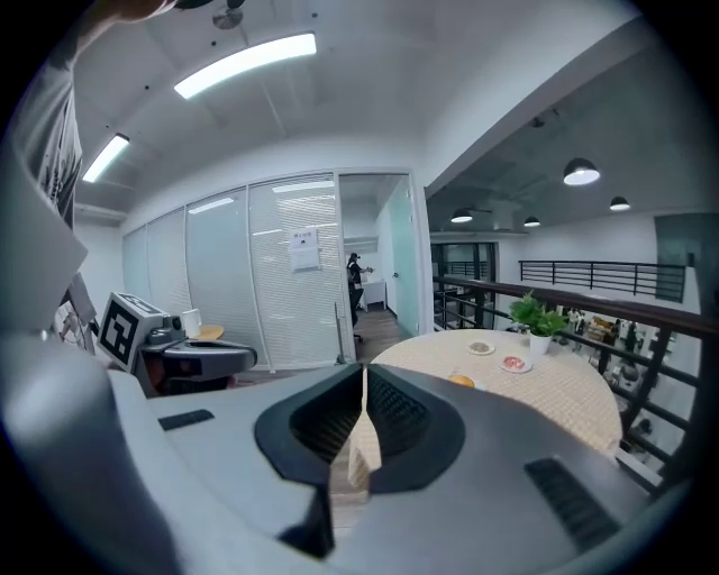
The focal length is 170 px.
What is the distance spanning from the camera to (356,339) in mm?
2783

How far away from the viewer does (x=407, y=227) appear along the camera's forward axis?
220.8cm

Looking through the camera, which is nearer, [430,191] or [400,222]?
[430,191]

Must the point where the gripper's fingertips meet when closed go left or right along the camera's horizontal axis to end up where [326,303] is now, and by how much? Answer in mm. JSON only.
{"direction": "left", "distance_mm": 446}

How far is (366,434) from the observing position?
379 millimetres

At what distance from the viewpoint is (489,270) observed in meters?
6.21

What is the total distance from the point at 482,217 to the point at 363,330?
4.60 m

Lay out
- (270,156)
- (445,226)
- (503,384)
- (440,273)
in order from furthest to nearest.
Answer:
(440,273), (445,226), (270,156), (503,384)

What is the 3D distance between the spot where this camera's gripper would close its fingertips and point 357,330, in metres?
3.22

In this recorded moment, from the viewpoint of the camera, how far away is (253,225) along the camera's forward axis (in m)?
1.79

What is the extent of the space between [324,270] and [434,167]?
1.79 m

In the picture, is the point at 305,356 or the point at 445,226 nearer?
the point at 305,356

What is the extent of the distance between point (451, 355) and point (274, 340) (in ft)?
6.58

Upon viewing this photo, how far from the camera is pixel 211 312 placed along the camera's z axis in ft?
6.02

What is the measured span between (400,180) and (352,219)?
97.39 inches

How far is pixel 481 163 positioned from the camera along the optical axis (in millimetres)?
3028

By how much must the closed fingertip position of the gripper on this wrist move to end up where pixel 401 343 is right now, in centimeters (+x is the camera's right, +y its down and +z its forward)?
(21.8, 28.9, 82.6)

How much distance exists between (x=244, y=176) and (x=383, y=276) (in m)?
3.85

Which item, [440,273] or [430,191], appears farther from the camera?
[440,273]

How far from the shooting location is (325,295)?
195.4 centimetres

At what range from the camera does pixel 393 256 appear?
2942mm

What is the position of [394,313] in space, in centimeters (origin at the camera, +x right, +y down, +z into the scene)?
(69.8, 70.6, 386.3)

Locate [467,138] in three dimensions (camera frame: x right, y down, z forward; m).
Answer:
(0.889, -1.251, 1.058)

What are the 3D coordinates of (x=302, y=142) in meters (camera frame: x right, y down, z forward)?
(-0.801, -1.827, 1.741)

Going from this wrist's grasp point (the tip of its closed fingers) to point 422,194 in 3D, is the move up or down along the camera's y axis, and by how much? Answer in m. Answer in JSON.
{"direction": "up", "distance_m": 1.183}

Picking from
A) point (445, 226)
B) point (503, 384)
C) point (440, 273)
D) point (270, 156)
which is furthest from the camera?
point (440, 273)

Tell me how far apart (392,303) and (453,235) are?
3703 millimetres
